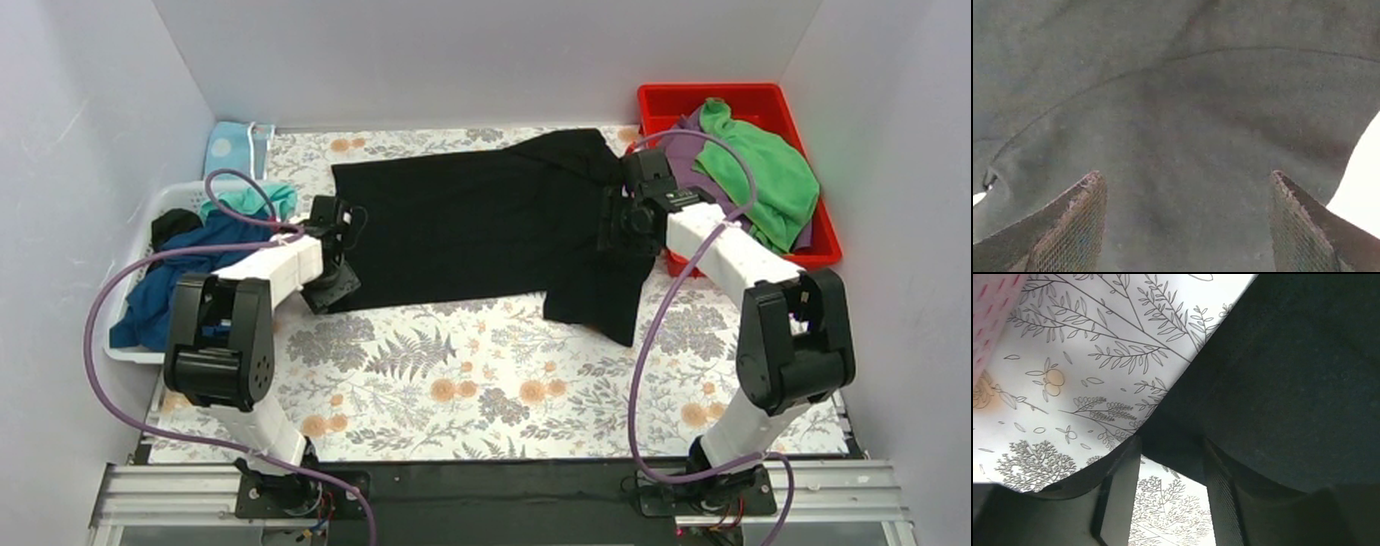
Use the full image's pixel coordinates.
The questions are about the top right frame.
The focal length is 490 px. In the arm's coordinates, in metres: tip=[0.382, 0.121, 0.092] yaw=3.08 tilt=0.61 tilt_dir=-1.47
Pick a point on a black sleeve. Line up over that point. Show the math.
Black sleeve: pixel (1190, 152)
Going straight down, the gripper lands at: (1207, 115)
Error right in the picture ≈ -0.009 m
Error up in the picture ≈ -0.019 m
Picture right, in the arm's axes = (cos(yaw), sin(yaw)) = (cos(3.08), sin(3.08)) = (-0.998, 0.062)
Picture up, in the arm's axes = (-sin(yaw), cos(yaw)) = (-0.062, -0.998)
Move = error right × picture right + error up × picture up = -0.009 × (-0.998, 0.062) + (-0.019) × (-0.062, -0.998) = (0.010, 0.018) m
New position = tip + move = (0.382, 0.121) + (0.010, 0.018) = (0.392, 0.139) m
Length of the move = √(0.010² + 0.018²) = 0.021 m
Lined up to begin with (within 0.02 m)? 0.021 ≥ 0.02, so no
